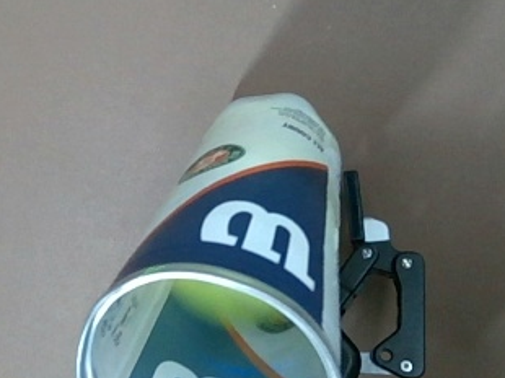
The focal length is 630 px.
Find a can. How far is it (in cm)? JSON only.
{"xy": [170, 352], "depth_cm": 19.8}
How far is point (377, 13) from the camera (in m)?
0.320
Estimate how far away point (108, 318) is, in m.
0.181
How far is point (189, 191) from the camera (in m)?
0.212
